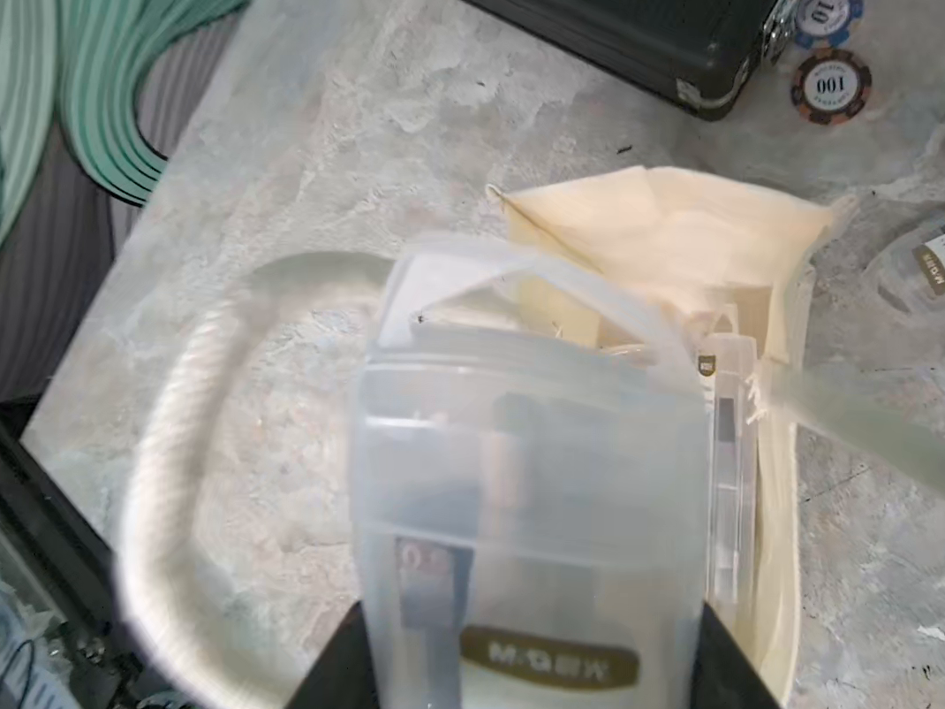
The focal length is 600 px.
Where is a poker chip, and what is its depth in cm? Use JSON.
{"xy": [833, 75], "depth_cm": 33.2}
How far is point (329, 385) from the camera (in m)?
0.39
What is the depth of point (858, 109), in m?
0.33
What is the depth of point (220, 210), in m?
0.44
